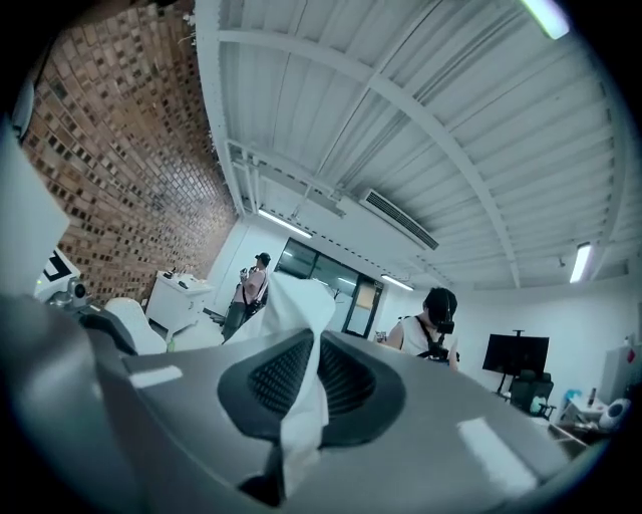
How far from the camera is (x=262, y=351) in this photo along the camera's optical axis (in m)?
0.07

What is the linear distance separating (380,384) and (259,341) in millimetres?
68

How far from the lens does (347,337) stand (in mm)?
98

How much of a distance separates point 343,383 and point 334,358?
0.02 m

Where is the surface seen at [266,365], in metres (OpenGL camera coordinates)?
(-0.026, -0.054, -0.061)

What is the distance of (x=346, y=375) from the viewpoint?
75 millimetres

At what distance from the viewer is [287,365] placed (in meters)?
0.08

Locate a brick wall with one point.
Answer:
(120, 152)

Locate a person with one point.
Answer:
[434, 321]

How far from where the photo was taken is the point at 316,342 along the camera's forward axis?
0.10m

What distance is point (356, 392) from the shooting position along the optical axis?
6.4 cm

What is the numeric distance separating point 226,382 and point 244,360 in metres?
0.02

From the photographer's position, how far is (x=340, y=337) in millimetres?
97

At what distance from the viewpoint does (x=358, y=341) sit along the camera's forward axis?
9.2 centimetres

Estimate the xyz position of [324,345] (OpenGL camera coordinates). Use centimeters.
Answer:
(0.3, -6.8, -10.2)

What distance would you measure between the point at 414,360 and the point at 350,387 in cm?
3.9
